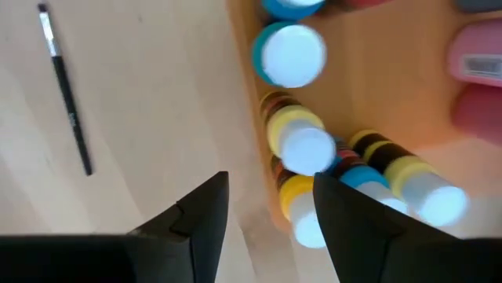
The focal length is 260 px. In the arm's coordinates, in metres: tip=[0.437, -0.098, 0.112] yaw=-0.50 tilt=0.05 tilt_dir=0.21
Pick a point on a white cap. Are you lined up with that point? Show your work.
White cap: at (293, 51)
Spot straight below the gripper: (256, 115)
Error right in the picture ≈ 0.009 m
Error up in the picture ≈ 0.054 m
Picture right, in the arm's axes = (cos(yaw), sin(yaw)) = (cos(-0.50), sin(-0.50)) = (0.878, -0.479)
Picture up, in the arm's axes = (-sin(yaw), cos(yaw)) = (0.479, 0.878)
Move = error right * picture right + error up * picture up = 0.009 * (0.878, -0.479) + 0.054 * (0.479, 0.878) = (0.034, 0.043) m
New position = tip + move = (0.437, -0.098) + (0.034, 0.043) = (0.471, -0.055) m
Distance to move = sqrt(0.034^2 + 0.043^2) = 0.055 m
Lined up (within 0.02 m)? 0.055 >= 0.02, so no
